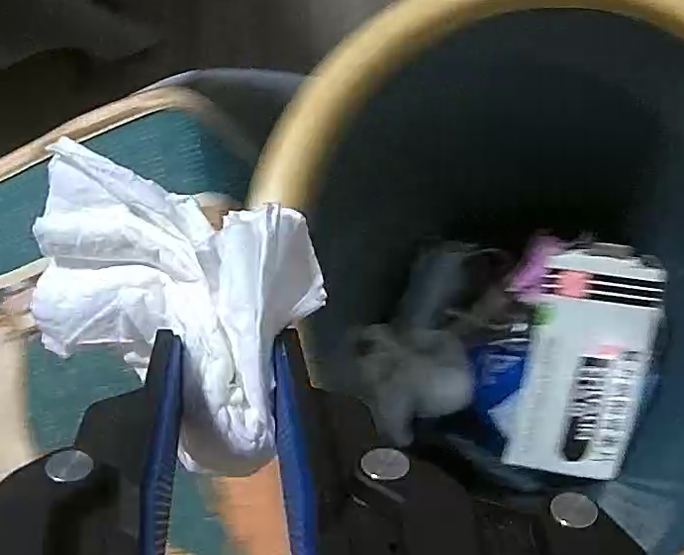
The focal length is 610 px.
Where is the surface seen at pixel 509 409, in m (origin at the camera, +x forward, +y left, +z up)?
(0.356, -0.103, -0.081)

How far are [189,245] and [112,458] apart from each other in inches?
2.40

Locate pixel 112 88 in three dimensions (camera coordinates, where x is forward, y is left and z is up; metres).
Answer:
(0.578, 0.236, 0.196)

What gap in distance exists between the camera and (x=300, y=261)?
0.134 metres

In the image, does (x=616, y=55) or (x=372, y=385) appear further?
(x=372, y=385)

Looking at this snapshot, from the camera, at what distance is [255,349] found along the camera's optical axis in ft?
0.393

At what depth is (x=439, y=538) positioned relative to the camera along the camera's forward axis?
0.070 m

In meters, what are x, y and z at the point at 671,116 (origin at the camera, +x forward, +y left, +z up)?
(0.270, -0.172, 0.075)

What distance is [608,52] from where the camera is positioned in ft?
0.838

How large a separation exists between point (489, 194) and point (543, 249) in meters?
0.052

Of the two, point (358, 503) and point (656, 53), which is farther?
point (656, 53)

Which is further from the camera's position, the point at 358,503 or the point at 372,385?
the point at 372,385

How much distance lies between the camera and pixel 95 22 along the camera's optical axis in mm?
478

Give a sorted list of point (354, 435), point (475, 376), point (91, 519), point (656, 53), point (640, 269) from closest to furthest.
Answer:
point (91, 519), point (354, 435), point (656, 53), point (640, 269), point (475, 376)

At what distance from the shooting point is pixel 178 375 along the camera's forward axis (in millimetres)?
106

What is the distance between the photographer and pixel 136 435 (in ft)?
0.283

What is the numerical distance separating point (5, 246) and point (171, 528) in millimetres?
161

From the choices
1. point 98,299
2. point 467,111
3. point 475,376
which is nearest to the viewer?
point 98,299

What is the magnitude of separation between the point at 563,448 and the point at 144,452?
0.312 m

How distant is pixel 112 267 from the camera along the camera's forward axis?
136mm

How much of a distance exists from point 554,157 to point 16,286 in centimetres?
29.9

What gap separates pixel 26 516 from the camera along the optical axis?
0.064 metres

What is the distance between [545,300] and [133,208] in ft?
0.856
